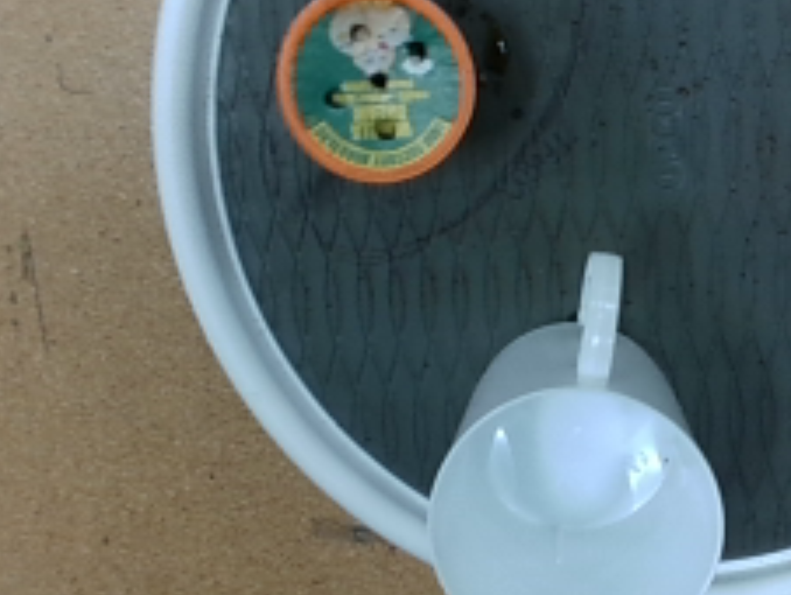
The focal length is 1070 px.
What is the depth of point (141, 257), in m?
0.515
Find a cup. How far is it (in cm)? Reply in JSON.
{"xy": [579, 530], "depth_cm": 33.1}
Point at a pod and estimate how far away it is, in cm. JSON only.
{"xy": [376, 82], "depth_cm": 27.8}
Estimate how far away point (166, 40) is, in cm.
30.5
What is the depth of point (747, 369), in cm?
33.6
